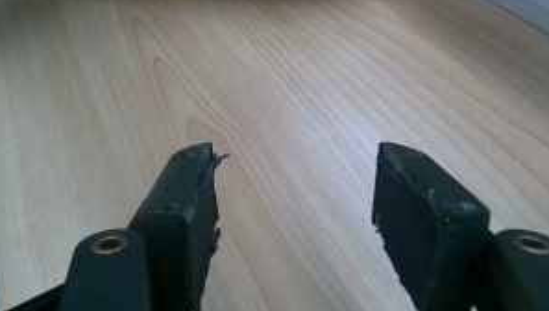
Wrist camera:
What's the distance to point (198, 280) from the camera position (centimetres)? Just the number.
8.0
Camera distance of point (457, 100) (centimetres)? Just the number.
19.4
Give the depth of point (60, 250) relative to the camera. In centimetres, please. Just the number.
19.7
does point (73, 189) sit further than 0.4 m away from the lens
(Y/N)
N
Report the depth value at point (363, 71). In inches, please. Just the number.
8.4
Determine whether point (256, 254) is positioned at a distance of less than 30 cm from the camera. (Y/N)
Y
